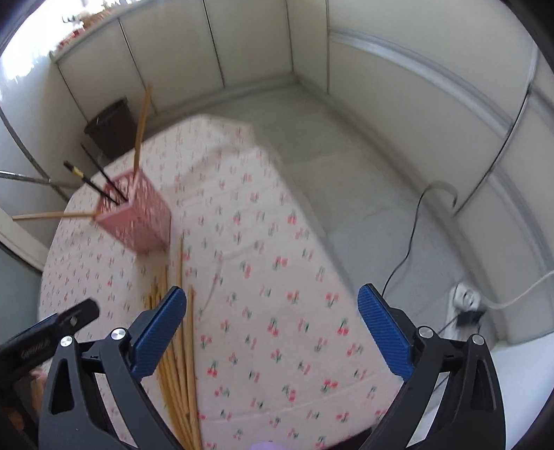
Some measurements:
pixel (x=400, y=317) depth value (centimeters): 7.5
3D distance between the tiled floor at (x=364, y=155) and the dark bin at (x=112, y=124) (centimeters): 105.6
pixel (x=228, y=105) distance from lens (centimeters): 104.9
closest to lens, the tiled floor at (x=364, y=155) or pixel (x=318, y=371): pixel (x=318, y=371)
